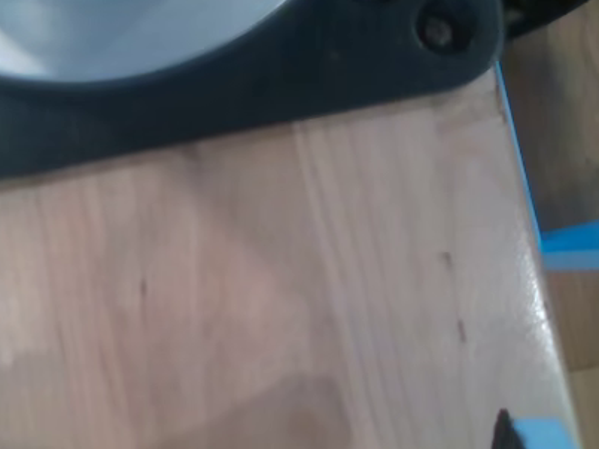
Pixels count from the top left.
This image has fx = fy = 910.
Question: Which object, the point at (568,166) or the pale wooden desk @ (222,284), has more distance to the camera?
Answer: the point at (568,166)

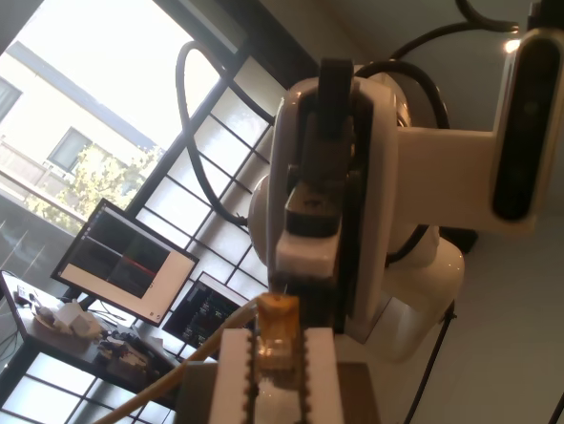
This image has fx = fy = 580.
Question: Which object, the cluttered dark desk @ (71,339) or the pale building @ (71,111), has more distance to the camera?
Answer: the pale building

